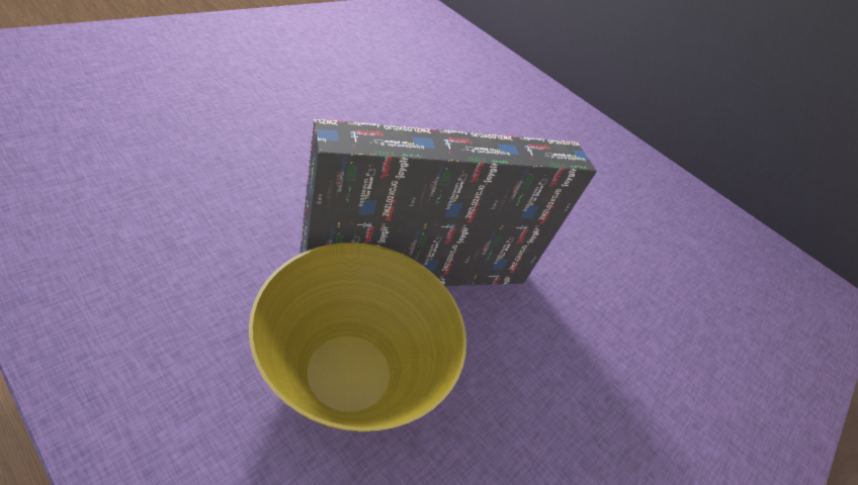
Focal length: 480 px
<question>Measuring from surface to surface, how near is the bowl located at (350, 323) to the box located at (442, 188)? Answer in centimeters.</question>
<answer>1.0 centimetres</answer>
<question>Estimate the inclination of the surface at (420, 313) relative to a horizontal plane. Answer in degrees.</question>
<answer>61 deg</answer>
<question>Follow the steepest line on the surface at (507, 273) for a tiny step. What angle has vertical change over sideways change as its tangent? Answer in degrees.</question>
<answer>90 deg</answer>
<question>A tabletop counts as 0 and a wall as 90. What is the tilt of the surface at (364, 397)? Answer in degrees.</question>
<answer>0 deg</answer>
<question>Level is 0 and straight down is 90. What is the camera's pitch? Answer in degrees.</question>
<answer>45 deg</answer>
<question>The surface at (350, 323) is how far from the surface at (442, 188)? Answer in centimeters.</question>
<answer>15.5 centimetres</answer>
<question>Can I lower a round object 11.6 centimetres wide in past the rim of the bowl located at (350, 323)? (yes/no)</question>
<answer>yes</answer>
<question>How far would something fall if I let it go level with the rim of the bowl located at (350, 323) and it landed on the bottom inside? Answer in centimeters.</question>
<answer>8.0 centimetres</answer>
